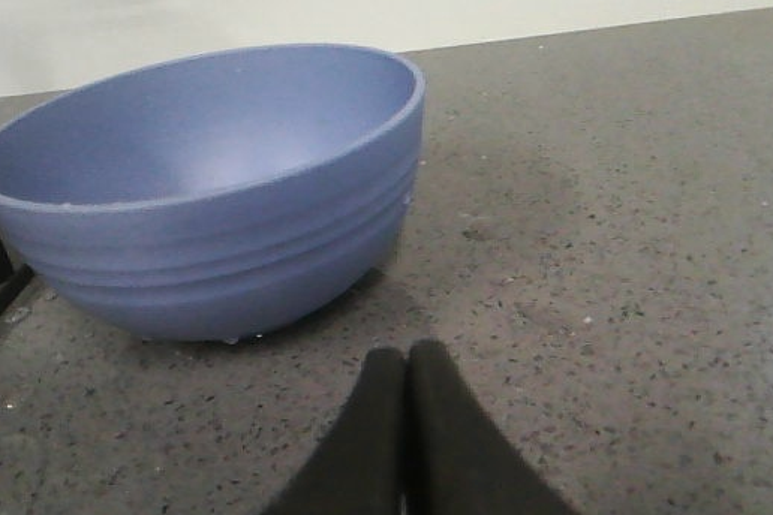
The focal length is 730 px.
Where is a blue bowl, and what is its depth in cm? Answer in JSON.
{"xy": [201, 196], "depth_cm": 18.9}
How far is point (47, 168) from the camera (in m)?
0.272
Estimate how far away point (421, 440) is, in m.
0.086
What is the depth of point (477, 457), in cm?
8.0
